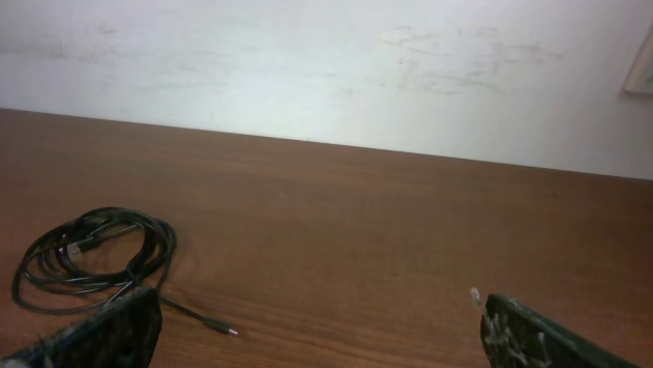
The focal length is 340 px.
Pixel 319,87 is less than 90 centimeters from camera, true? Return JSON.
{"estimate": true}
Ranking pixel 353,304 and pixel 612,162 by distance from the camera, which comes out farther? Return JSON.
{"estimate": "pixel 612,162"}
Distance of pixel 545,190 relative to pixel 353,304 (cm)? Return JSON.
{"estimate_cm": 39.5}
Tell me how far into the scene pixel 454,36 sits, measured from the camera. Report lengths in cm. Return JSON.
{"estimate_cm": 52.3}
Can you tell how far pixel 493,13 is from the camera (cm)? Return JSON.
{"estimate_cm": 50.0}
